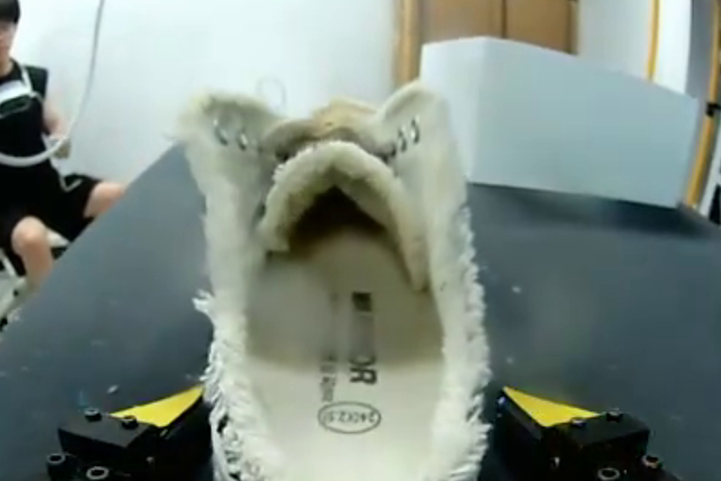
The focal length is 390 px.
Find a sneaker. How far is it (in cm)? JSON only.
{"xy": [343, 376], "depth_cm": 11.1}
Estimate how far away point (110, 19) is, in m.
1.133
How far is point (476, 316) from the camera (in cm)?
9.1
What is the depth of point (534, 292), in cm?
20.0
